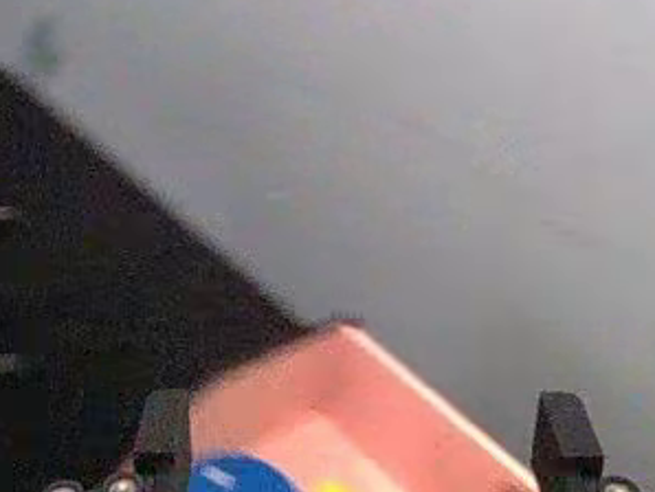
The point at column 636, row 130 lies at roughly 16.1 in from the camera.
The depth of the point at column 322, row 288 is 23.9 in.
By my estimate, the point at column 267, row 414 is 15.8 in from the camera.
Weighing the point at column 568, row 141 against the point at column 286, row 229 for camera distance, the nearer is the point at column 568, row 141.
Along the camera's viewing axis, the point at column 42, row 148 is 29.4 in out.
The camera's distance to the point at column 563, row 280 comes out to 18.2 in.
